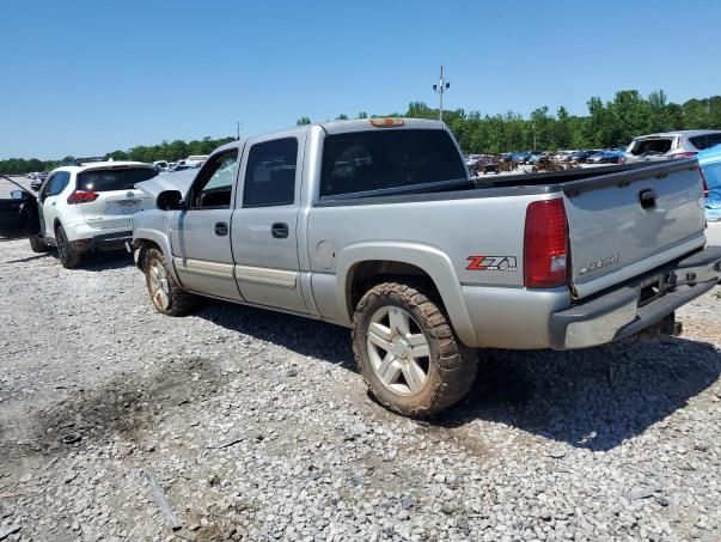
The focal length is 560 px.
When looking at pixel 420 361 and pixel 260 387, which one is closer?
pixel 420 361

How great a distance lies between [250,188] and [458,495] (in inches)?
118

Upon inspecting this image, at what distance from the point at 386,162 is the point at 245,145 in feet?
4.30

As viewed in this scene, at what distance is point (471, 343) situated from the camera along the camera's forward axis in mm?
3190

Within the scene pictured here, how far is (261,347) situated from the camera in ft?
17.0

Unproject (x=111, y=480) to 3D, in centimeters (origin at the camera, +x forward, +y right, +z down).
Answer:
(326, -145, 122)

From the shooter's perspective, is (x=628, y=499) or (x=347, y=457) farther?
(x=347, y=457)

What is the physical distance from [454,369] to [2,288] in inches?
342

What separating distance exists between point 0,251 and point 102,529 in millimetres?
13754

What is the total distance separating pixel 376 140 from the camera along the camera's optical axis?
14.4 ft

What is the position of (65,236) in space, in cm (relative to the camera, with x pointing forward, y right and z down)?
(999, -527, -62)

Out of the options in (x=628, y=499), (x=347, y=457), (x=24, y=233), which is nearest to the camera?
(x=628, y=499)

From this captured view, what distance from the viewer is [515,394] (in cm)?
381

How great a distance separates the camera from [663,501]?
266 cm

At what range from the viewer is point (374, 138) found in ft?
14.4

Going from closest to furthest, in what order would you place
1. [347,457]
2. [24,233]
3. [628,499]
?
[628,499] → [347,457] → [24,233]

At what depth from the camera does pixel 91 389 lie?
15.0 feet

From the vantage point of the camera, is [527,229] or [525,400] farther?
[525,400]

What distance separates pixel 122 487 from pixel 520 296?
2.47 m

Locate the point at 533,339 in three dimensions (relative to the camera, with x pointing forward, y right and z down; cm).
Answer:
(290, 90, 36)

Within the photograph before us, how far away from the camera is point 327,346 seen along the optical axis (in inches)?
199

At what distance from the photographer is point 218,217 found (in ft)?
16.5

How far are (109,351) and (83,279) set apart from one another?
4404mm
